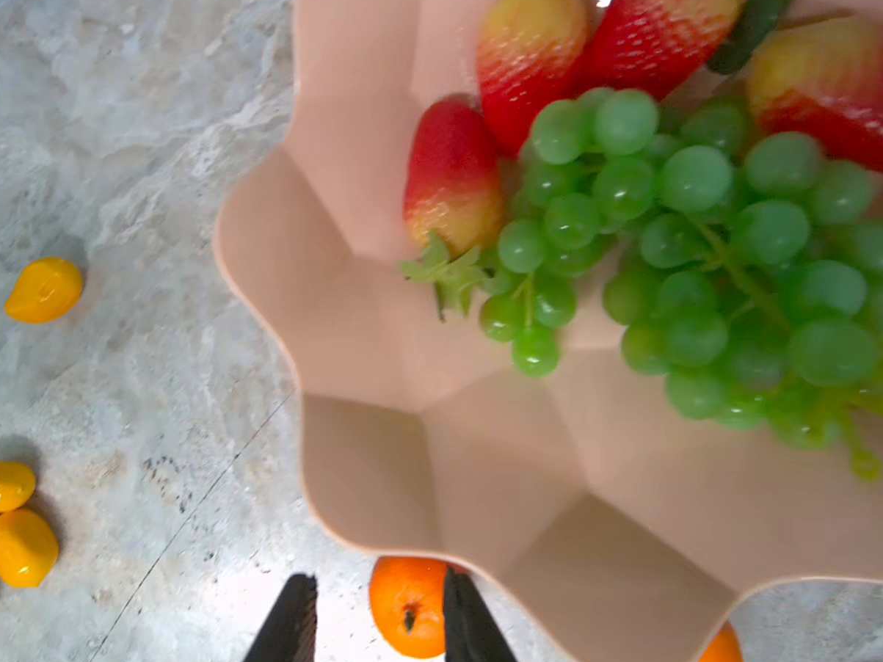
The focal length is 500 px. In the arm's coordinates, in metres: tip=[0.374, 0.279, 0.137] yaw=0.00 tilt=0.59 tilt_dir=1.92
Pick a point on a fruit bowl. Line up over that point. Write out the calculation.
Fruit bowl: pixel (528, 464)
Spot straight below the gripper: (422, 491)
Error right in the image ≈ 0.038 m
Error up in the image ≈ 0.006 m
Image right, in the arm's axes = (cos(yaw), sin(yaw)) = (cos(0.00), sin(0.00)) = (1.000, 0.000)
Image up, in the arm's axes = (-sin(yaw), cos(yaw)) = (0.000, 1.000)
Move = error right * image right + error up * image up = 0.038 * (1.000, 0.000) + 0.006 * (0.000, 1.000) = (0.038, 0.006) m
Goal = tip + move = (0.374, 0.279) + (0.038, 0.006) = (0.412, 0.285) m
Length of the move = sqrt(0.038^2 + 0.006^2) = 0.038 m
Lined up before moving (within 0.02 m)? 0.038 >= 0.02, so no
